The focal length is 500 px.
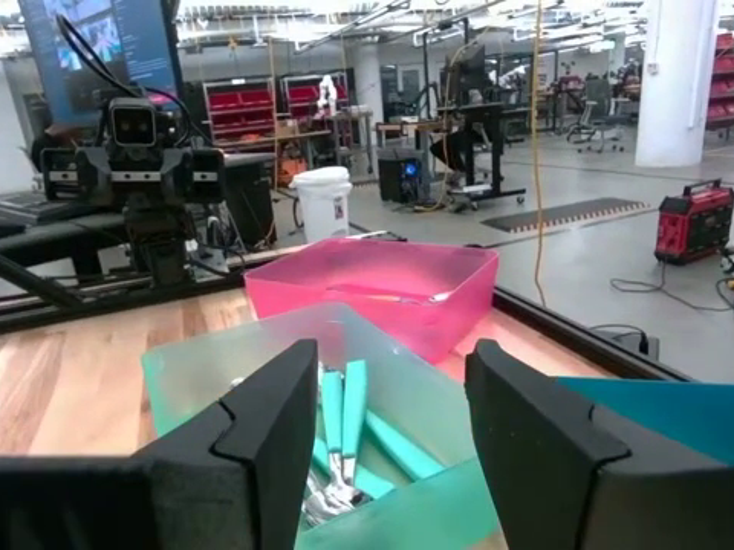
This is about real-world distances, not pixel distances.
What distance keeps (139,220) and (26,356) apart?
0.220 m

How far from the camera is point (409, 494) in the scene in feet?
0.812

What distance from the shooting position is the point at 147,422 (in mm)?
426

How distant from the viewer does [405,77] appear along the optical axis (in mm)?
5539

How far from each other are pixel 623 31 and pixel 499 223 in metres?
3.173

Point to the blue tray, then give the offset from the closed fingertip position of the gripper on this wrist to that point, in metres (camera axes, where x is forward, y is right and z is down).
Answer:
(392,420), offset (0.281, 0.014, 0.096)

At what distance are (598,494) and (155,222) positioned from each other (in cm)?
69.8

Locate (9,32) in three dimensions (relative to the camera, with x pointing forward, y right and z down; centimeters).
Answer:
(415.3, -313.5, -212.6)

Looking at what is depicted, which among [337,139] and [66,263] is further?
[337,139]

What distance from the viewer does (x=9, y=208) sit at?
1102 mm

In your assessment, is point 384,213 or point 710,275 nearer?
point 710,275

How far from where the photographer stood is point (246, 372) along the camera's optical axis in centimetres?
45.2

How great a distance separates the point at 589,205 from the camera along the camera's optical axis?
4497 millimetres

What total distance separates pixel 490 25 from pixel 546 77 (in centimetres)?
104.8

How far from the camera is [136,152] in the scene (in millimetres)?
538

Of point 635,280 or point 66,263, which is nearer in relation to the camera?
point 66,263

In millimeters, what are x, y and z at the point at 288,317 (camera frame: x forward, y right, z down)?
(462, -75, 40)

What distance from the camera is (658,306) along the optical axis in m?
2.559
